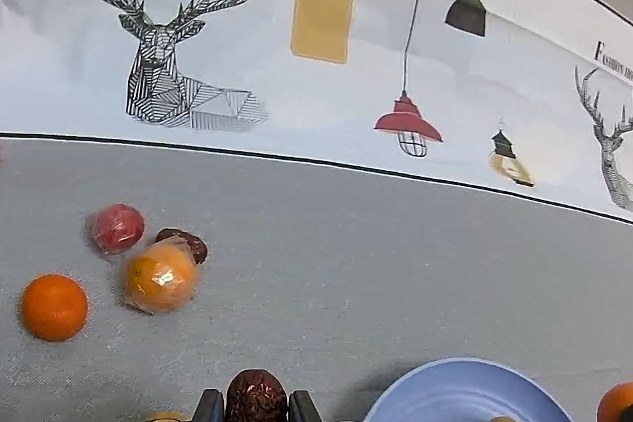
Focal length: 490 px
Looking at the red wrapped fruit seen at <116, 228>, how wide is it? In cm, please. 3.4 centimeters
